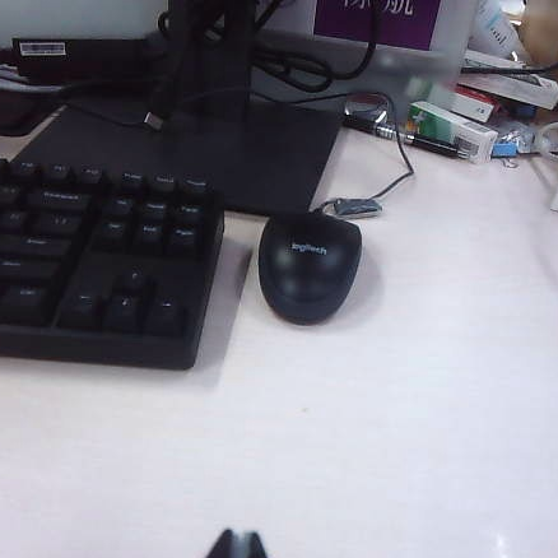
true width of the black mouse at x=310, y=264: 6 centimetres
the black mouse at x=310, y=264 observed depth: 32 centimetres
